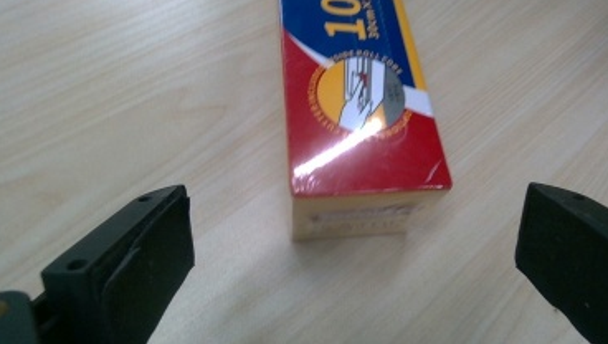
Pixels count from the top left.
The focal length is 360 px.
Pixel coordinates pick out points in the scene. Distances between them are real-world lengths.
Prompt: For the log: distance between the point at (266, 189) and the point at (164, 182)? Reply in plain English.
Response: roughly 46 mm

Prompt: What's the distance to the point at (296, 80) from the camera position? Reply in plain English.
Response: Estimated at 125 mm.

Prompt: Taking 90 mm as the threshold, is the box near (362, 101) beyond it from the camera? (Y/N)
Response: Y.

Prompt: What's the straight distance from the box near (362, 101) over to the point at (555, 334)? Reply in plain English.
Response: Straight line: 127 mm.

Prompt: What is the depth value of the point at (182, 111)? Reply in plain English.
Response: Roughly 179 mm.

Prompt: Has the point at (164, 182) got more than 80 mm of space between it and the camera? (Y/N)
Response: Y.

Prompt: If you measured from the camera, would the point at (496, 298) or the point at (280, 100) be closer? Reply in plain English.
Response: The point at (496, 298), it seems.

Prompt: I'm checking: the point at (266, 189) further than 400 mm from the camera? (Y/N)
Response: N.

